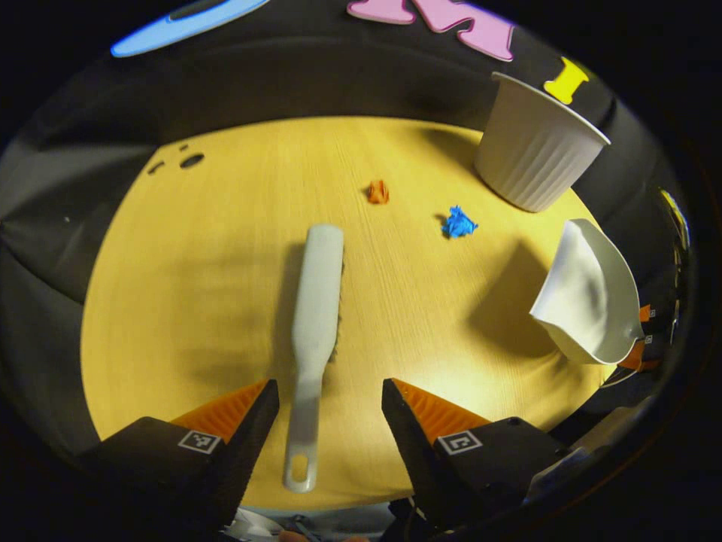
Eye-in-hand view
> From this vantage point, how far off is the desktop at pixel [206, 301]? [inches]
about 8.9 in
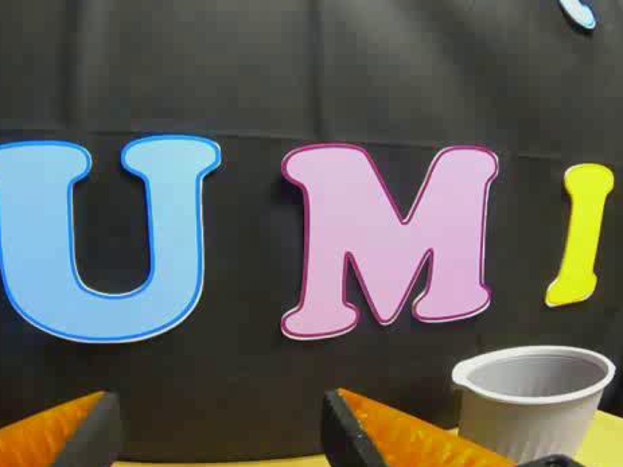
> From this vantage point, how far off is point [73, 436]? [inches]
about 3.9 in
